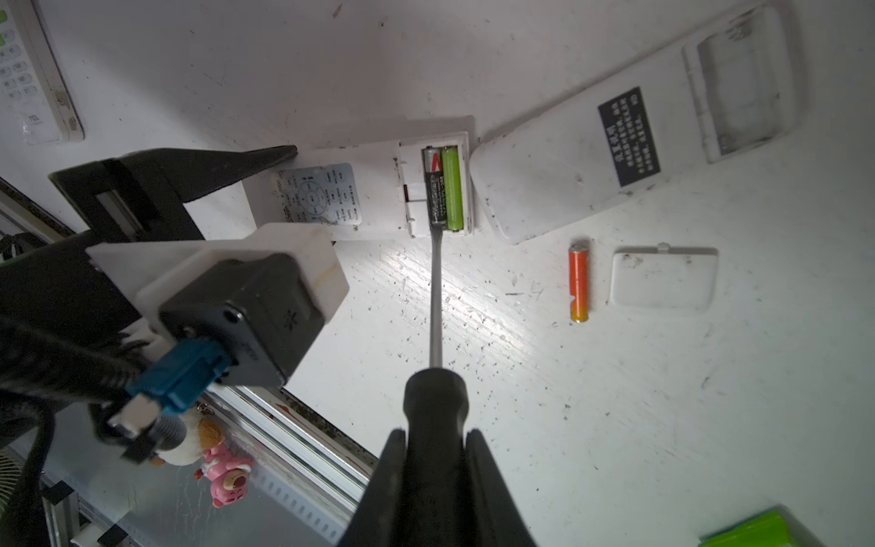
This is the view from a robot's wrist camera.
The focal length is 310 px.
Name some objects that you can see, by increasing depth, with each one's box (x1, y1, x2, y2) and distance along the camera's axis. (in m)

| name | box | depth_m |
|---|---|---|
| green object | [442, 146, 464, 231] | 0.167 |
| orange battery | [569, 243, 588, 322] | 0.170 |
| black battery | [422, 147, 447, 227] | 0.171 |
| pink plush toy | [195, 442, 254, 508] | 0.328 |

